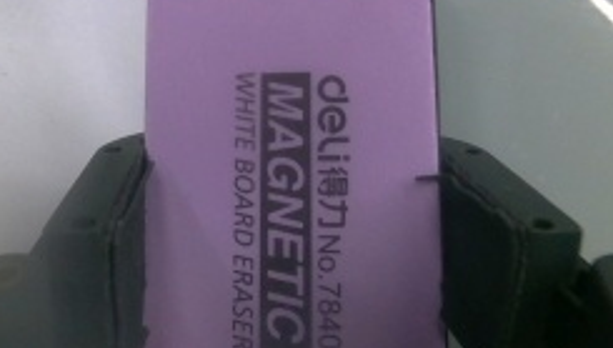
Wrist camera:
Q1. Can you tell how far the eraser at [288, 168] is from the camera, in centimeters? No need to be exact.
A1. ~8 centimeters.

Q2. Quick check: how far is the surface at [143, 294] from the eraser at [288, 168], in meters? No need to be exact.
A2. ~0.03 meters.

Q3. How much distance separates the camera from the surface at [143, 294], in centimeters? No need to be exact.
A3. ~8 centimeters.

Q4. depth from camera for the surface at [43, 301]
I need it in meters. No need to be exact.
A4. ~0.06 meters.

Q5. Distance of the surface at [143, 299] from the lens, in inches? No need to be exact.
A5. ~3 inches.

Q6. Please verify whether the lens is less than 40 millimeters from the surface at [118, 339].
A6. No.

